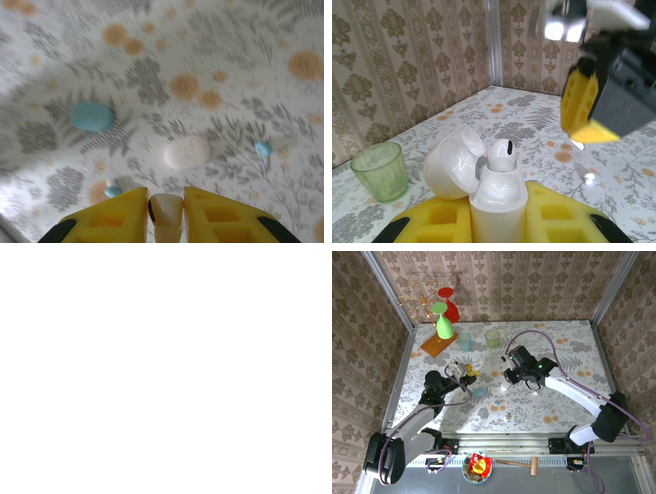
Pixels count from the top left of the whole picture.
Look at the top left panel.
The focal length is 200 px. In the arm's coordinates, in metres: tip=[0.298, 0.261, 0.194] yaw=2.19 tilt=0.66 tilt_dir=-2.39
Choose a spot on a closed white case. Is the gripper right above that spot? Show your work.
Closed white case: at (187, 152)
Spot straight below the gripper: (165, 196)
Offset right in the image ≈ 0.012 m
Offset up in the image ≈ 0.031 m
Image right, in the arm's axes = (cos(yaw), sin(yaw)) = (cos(2.19), sin(2.19)) = (-0.580, 0.814)
Image up, in the arm's axes = (-sin(yaw), cos(yaw)) = (-0.814, -0.580)
Move = offset right · image right + offset up · image up = 0.012 · (-0.580, 0.814) + 0.031 · (-0.814, -0.580) = (-0.032, -0.008) m
Goal = tip + move = (0.298, 0.261) + (-0.032, -0.008) = (0.266, 0.253) m
Distance to move = √((-0.032)² + (-0.008)²) = 0.033 m
Lined up (within 0.02 m)? 0.033 ≥ 0.02, so no
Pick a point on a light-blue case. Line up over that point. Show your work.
Light-blue case: at (91, 116)
Spot straight below the gripper: (165, 196)
Offset right in the image ≈ -0.117 m
Offset up in the image ≈ 0.082 m
Image right, in the arm's axes = (cos(yaw), sin(yaw)) = (cos(2.19), sin(2.19)) = (-0.580, 0.814)
Image up, in the arm's axes = (-sin(yaw), cos(yaw)) = (-0.814, -0.580)
Move = offset right · image right + offset up · image up = -0.117 · (-0.580, 0.814) + 0.082 · (-0.814, -0.580) = (0.001, -0.143) m
Goal = tip + move = (0.298, 0.261) + (0.001, -0.143) = (0.299, 0.118) m
Distance to move = √(0.001² + (-0.143)²) = 0.143 m
Lined up already (within 0.02 m)? 0.143 ≥ 0.02, so no
